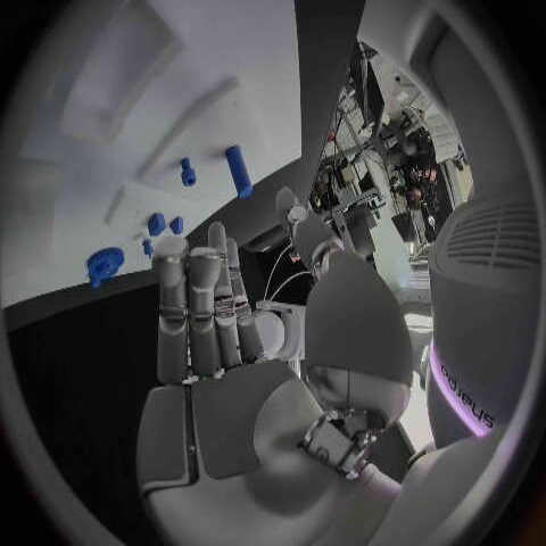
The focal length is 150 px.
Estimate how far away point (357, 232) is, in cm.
114.8
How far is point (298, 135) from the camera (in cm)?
16.8
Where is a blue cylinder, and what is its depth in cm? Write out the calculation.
Location: (236, 162)
Edge pixels: (231, 147), (246, 195)
Apparent span = √((246 − 231)² + (195 − 147)²) = 50 px
Actual span ≈ 4.6 cm
Distance from the camera = focal length × actual span / apparent span = 150 × 4.6 / 50 = 13.8 cm
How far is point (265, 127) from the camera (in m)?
0.13
